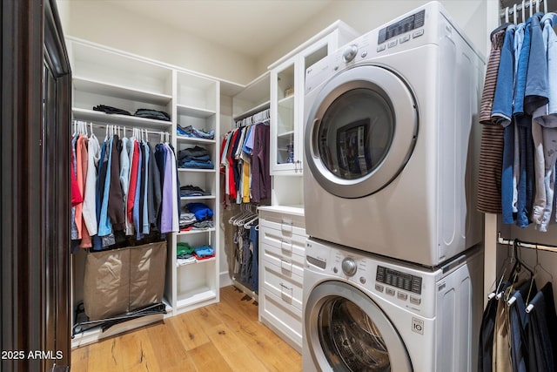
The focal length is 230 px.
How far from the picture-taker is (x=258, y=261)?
2.10 m

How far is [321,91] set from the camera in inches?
41.8

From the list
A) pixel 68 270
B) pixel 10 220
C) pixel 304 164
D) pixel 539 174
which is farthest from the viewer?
pixel 68 270

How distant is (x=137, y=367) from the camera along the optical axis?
153cm

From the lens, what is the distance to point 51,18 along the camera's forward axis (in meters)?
0.90

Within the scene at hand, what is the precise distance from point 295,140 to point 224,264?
1.80 metres

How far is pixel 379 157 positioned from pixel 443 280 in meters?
0.47

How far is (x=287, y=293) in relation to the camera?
1.72 meters

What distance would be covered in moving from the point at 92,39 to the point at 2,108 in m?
2.18

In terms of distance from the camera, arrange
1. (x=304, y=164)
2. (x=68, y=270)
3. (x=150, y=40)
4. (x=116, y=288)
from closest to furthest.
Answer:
(x=304, y=164) < (x=68, y=270) < (x=116, y=288) < (x=150, y=40)

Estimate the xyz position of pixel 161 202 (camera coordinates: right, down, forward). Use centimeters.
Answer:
(-96, 14, 194)

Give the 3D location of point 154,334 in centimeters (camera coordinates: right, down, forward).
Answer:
(-98, 118, 186)

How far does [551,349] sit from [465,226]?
45cm

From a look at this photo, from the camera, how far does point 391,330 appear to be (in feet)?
2.66

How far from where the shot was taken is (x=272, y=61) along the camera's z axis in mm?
2723

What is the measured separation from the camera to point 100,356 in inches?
63.8

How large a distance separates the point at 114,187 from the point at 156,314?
1123 mm

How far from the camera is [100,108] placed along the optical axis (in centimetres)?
185

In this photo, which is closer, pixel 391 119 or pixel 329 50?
pixel 391 119

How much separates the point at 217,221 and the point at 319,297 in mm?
1519

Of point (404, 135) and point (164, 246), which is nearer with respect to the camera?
point (404, 135)

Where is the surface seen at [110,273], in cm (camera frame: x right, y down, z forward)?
(-129, 67, 181)

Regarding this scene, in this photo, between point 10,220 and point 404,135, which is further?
point 404,135
